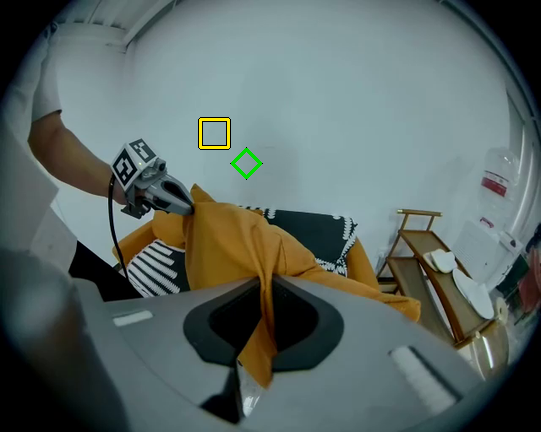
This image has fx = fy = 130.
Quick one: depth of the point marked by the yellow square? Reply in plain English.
Roughly 69.5 cm.

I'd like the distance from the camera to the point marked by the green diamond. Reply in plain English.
The camera is 74.0 cm from the point marked by the green diamond.

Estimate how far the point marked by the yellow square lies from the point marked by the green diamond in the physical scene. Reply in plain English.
Around 29.3 cm, point to point.

